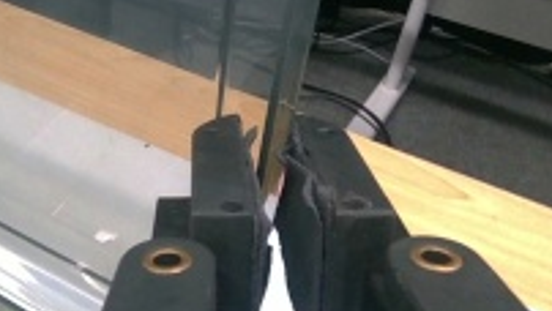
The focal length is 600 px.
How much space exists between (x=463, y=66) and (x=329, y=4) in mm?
459

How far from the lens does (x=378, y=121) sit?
1.517m

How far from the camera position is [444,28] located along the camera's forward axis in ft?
6.305

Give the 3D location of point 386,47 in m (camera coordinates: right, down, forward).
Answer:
(0.333, -0.332, 1.853)

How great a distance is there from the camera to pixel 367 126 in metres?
1.497

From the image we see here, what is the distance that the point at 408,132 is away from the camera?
61.10 inches

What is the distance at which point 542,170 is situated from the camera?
5.003ft

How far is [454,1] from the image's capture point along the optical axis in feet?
4.955

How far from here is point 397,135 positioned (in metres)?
1.529

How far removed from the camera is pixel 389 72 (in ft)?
5.312

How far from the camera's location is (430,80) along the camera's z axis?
1.781 metres

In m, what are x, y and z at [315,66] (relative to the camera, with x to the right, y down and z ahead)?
(0.109, -0.256, 1.720)

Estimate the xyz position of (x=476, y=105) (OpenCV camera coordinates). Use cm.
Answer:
(55.2, -14.3, 171.5)
